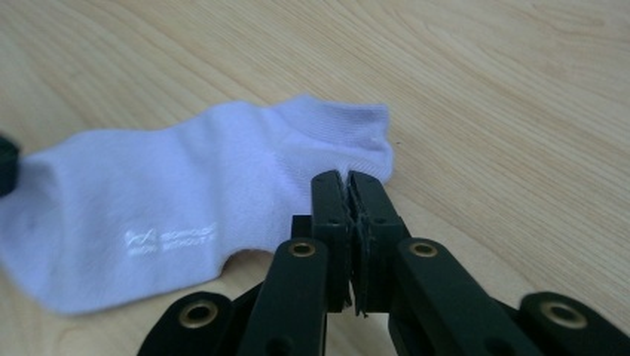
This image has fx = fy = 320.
1. Please compare the surface at 26,146 and the surface at 83,24 and say which is nearer to the camera.
The surface at 26,146 is closest.
2. I'm wondering how far the surface at 26,146 is from the surface at 202,106.
About 10.2 cm apart.
3. Do you think the surface at 291,113 or the surface at 364,292 is closer to the camera?
The nearer one is the surface at 364,292.
4. Could you work out the distance between the surface at 83,24 and the surface at 124,162?
The distance is about 16.1 cm.
